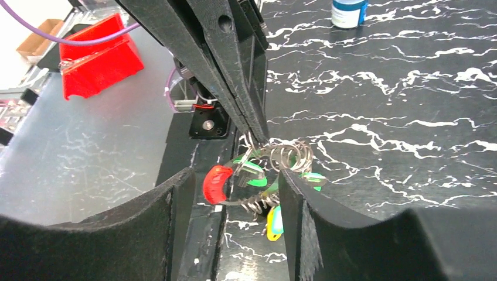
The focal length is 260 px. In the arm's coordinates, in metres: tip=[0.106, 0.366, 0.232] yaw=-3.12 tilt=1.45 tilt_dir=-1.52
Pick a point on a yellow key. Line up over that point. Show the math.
Yellow key: pixel (273, 222)
Where the gripper would land: (274, 244)
Error right in the image: about 0.003 m
Error up in the image: about 0.019 m
Image right, in the arm's axes = (cos(yaw), sin(yaw)) = (cos(-3.12), sin(-3.12)) = (-1.000, -0.022)
Image up, in the arm's axes = (-sin(yaw), cos(yaw)) = (0.022, -1.000)
Move = error right * image right + error up * image up = 0.003 * (-1.000, -0.022) + 0.019 * (0.022, -1.000) = (-0.003, -0.019) m
Goal = tip + move = (0.106, 0.366) + (-0.003, -0.019) = (0.103, 0.347) m
Distance to move = sqrt((-0.003)^2 + (-0.019)^2) = 0.019 m
Lined up before the move (within 0.02 m)? 0.019 < 0.02, so yes
